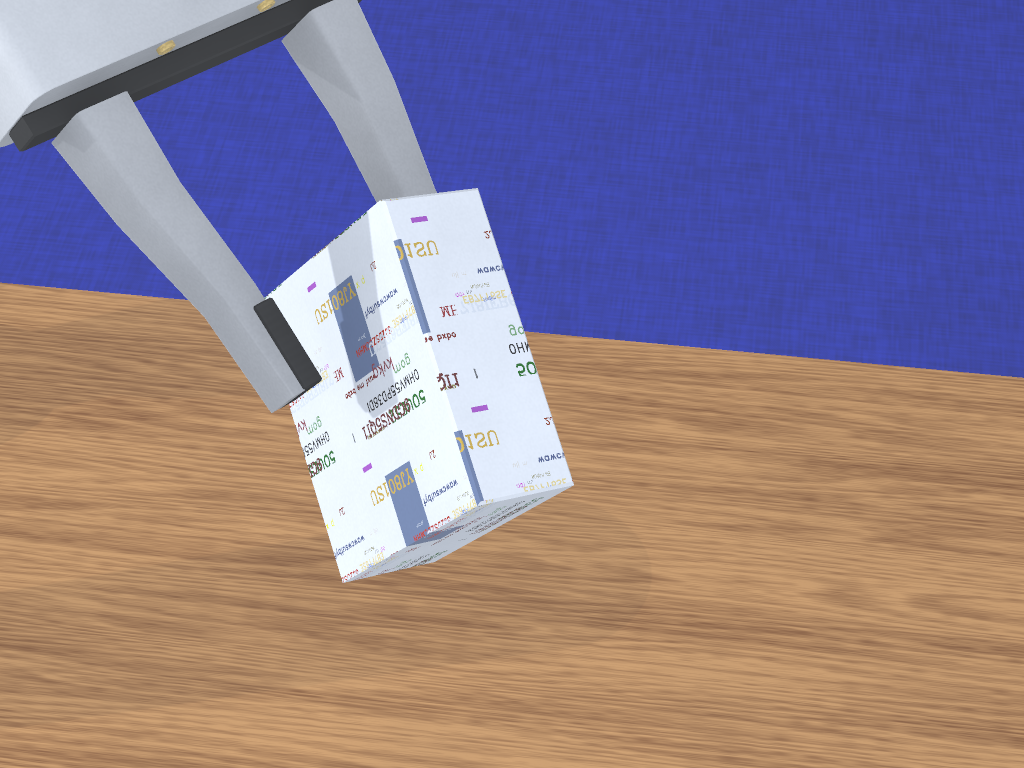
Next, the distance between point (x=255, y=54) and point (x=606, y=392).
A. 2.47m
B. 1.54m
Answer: B.
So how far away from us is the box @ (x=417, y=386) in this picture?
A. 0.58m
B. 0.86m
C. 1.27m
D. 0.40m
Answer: A.
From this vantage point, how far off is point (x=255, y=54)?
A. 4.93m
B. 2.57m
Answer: B.
